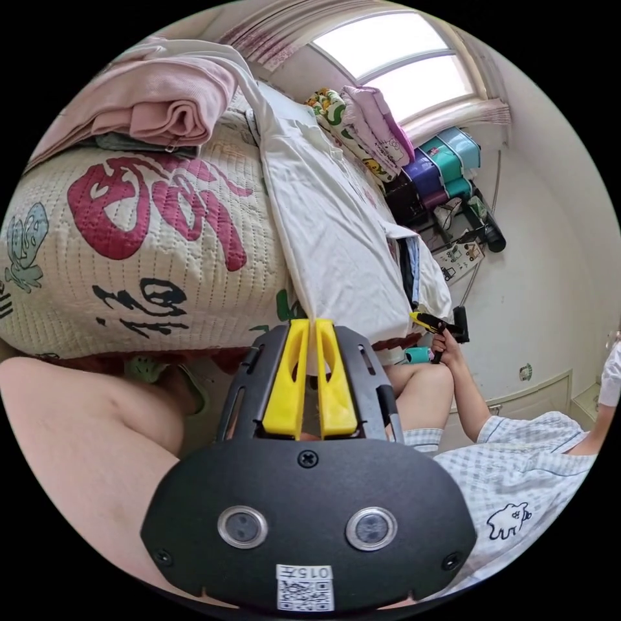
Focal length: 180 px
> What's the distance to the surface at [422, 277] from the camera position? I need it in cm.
Around 92.1 centimeters.
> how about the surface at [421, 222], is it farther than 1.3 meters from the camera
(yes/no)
Yes
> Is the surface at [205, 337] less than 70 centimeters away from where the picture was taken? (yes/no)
Yes
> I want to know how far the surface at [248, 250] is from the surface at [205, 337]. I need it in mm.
Estimated: 197 millimeters.
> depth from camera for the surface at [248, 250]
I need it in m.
About 0.247 meters from the camera.
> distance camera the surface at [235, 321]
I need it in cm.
It's about 30.6 centimeters away.
